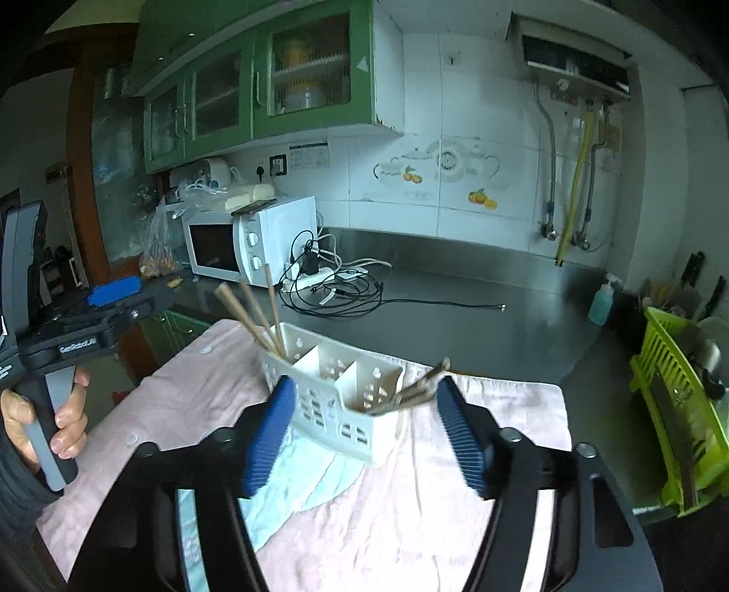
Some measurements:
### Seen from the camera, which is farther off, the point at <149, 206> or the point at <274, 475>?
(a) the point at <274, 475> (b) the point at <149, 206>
b

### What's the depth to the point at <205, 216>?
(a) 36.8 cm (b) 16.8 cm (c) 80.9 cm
c

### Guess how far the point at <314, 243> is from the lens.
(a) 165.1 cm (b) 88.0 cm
b

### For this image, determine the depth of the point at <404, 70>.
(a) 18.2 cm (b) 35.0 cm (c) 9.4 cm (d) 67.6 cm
d

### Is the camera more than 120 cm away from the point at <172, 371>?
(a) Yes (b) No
b

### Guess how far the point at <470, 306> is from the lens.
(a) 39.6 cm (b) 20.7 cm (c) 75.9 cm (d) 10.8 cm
c

